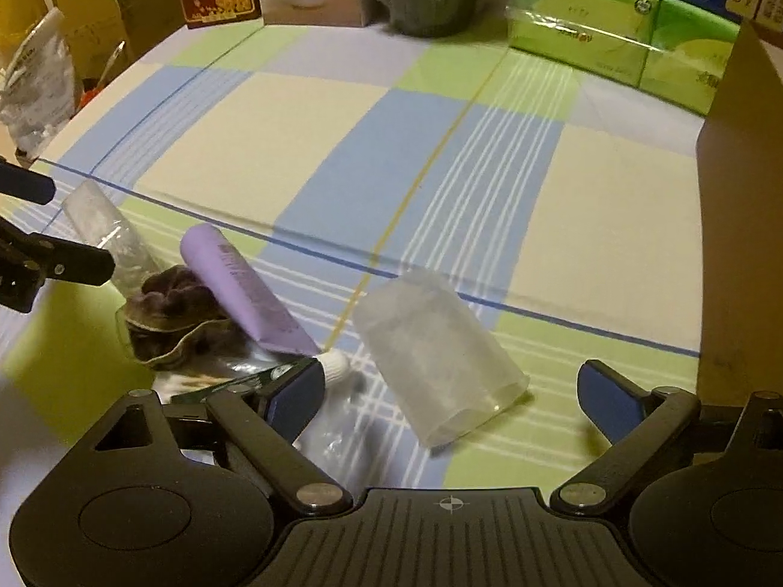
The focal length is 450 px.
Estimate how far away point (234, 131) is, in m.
0.326
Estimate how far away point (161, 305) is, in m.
0.171
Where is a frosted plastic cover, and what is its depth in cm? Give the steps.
Position in the image: (440, 359)
Edge pixels: (385, 383), (482, 326)
Span in pixels = √((482 - 385)² + (383 - 326)²) = 113 px
Real span ≈ 5.1 cm
Distance from the camera = focal length × real span / span in pixels = 450 × 5.1 / 113 = 20.3 cm
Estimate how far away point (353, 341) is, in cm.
22.0
